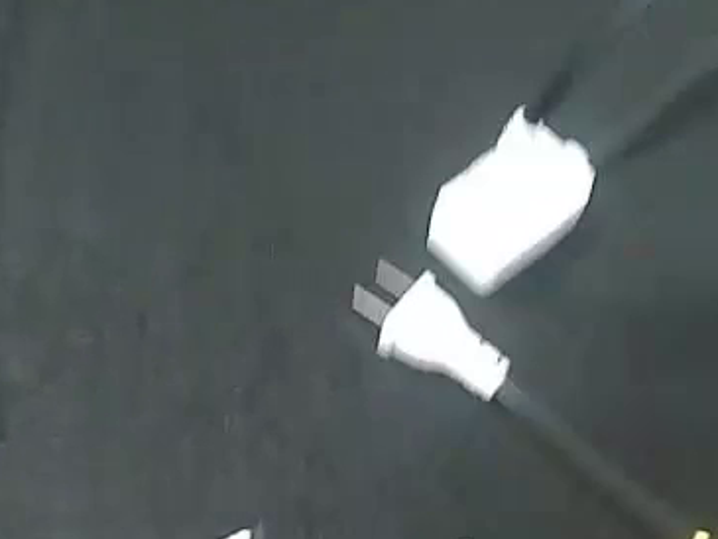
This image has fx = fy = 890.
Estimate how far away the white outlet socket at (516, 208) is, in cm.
29.2
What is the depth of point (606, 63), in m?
0.316
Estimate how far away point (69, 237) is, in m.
0.282
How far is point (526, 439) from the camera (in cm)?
26.3
